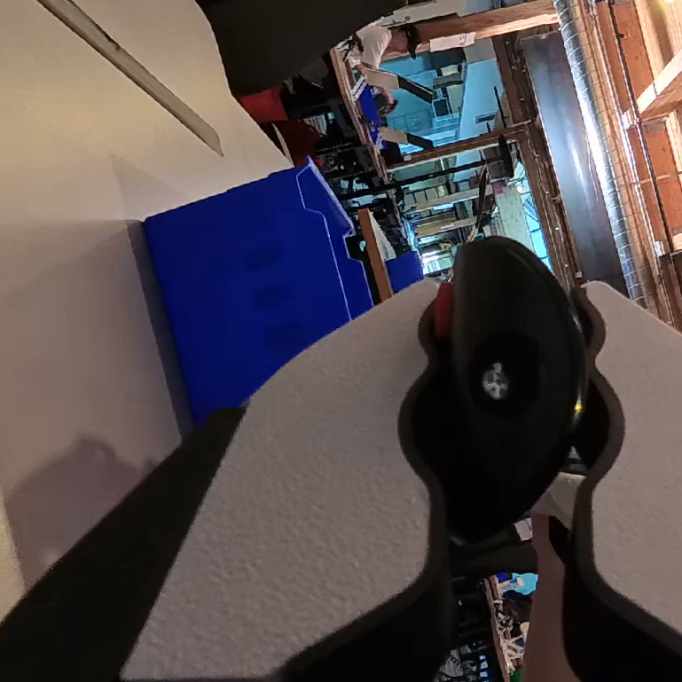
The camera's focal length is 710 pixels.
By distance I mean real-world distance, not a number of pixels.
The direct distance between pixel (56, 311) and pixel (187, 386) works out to 5.0 inches.
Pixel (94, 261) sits 15.1 inches from the camera.
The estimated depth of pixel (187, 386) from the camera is 17.7 inches.
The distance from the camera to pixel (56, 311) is 13.1 inches.
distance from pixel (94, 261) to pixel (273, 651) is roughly 13.3 inches
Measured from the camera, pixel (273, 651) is 2.7 inches away.
